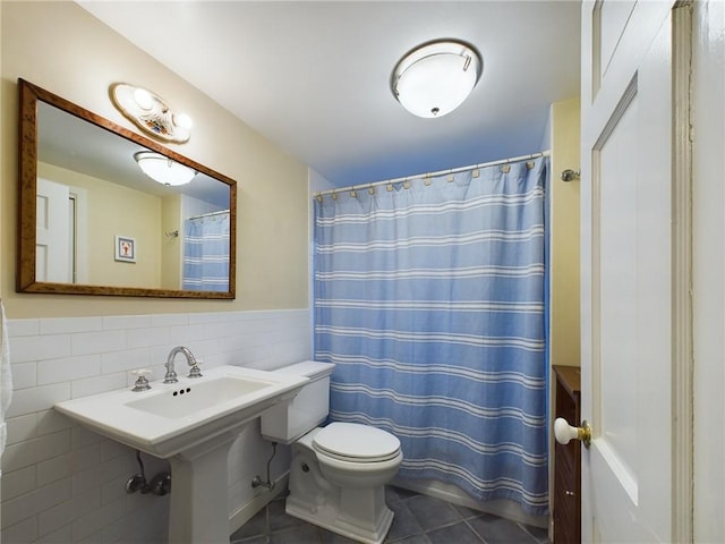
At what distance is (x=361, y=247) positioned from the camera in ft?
6.84

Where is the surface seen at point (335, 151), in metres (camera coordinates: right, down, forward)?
(-0.18, -0.81, 2.03)

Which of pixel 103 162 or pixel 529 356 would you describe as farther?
pixel 529 356

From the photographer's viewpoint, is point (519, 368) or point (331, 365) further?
point (331, 365)

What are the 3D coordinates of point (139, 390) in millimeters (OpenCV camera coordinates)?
(-826, 439, 1125)

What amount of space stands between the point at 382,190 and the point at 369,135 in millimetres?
353

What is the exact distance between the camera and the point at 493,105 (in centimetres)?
155

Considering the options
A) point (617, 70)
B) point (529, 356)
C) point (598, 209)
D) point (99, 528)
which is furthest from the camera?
point (529, 356)

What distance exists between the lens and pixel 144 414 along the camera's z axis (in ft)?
3.02

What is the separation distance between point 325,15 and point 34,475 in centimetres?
176

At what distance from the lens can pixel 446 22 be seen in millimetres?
1089

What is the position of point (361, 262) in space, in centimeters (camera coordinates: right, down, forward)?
(0, -7, 208)

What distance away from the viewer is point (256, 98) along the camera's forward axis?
1.51m

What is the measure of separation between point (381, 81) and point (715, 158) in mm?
1340

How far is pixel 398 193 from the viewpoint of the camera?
1.97m

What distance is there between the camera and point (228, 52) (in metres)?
1.24

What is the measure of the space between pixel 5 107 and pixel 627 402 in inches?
66.2

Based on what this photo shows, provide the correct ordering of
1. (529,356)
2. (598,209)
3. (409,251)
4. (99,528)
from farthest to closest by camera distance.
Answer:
(409,251) > (529,356) > (99,528) > (598,209)

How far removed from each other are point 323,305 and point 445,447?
3.86 feet

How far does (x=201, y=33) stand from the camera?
45.4 inches

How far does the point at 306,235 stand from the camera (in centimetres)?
223

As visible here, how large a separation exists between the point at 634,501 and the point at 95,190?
1665mm
